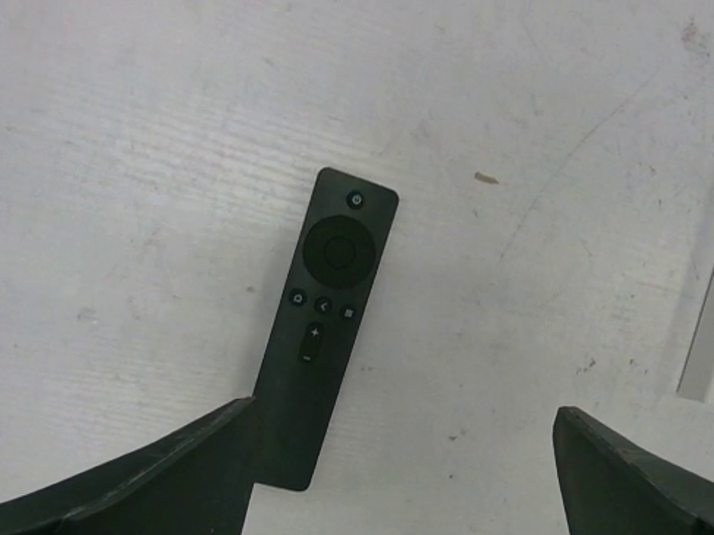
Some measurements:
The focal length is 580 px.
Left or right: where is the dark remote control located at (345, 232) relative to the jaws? left
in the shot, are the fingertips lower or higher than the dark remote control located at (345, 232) lower
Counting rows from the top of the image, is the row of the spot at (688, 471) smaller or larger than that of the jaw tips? larger
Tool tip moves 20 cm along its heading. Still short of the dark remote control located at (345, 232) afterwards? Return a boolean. false
